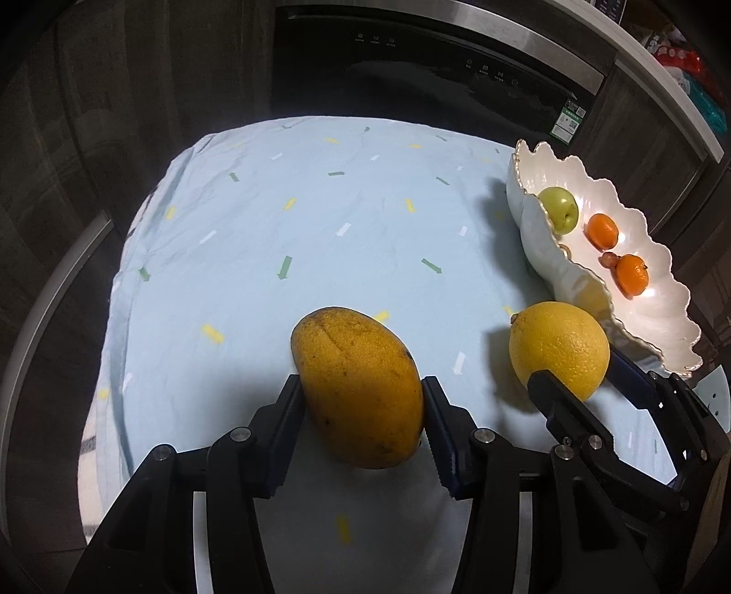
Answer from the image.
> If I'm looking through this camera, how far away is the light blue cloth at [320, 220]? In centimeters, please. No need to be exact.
Maybe 19 centimeters.
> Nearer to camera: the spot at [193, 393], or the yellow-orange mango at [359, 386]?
The yellow-orange mango at [359, 386], it seems.
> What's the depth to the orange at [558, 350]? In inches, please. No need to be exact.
Its depth is about 4 inches.
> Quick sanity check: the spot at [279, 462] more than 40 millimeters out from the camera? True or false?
True
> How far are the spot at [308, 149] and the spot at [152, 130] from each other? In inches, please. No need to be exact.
Just about 11 inches.
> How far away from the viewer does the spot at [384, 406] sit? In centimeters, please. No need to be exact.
Depth: 9 centimeters.
